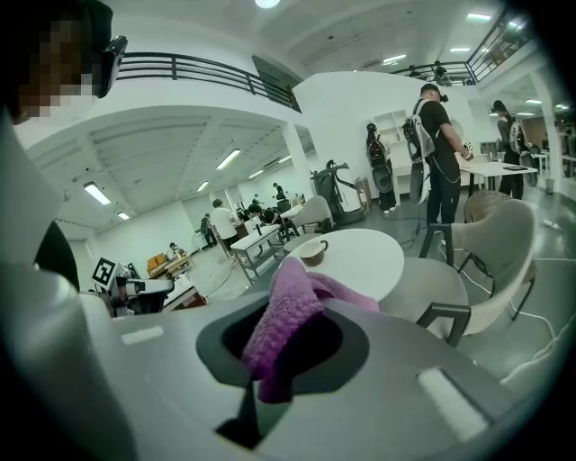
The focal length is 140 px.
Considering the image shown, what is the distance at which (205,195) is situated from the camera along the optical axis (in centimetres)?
538.2

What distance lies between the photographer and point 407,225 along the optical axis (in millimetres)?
1647

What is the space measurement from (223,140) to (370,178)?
3732mm

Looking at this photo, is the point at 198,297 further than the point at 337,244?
Yes

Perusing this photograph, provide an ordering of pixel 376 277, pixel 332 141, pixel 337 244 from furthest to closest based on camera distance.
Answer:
pixel 332 141 → pixel 337 244 → pixel 376 277

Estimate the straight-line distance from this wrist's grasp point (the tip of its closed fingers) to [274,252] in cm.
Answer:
213.1

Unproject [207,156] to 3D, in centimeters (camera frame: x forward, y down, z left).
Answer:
(327.6, -195.4, 224.6)

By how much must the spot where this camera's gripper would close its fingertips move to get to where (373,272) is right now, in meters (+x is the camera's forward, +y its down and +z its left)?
(0.266, 0.093, -0.275)

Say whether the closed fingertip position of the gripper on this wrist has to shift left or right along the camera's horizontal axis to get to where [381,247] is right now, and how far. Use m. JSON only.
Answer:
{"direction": "right", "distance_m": 0.369}

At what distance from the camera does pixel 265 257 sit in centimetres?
207.9

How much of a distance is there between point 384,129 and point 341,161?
1282 millimetres

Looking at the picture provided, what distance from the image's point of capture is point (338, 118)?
271.7 cm

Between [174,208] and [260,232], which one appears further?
[174,208]

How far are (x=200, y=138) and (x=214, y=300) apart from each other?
321.1 cm

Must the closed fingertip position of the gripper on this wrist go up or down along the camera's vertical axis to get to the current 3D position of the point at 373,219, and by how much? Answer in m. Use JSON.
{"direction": "up", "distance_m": 0.170}

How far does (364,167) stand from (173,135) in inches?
161.93

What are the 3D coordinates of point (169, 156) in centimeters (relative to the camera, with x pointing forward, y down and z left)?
(232.2, -157.8, 267.4)

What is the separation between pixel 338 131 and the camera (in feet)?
9.394

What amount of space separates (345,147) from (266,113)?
1.998 metres

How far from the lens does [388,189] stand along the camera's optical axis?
2.051m

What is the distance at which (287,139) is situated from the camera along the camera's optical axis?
2.858 metres

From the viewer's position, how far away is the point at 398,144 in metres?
2.178

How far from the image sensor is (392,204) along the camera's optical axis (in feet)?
7.208

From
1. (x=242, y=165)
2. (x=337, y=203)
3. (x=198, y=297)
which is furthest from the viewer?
(x=242, y=165)

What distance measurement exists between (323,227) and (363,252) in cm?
62.6

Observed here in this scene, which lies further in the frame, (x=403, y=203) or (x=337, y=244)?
(x=403, y=203)

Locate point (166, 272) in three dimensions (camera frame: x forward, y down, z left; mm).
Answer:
(3754, 1661, 4258)
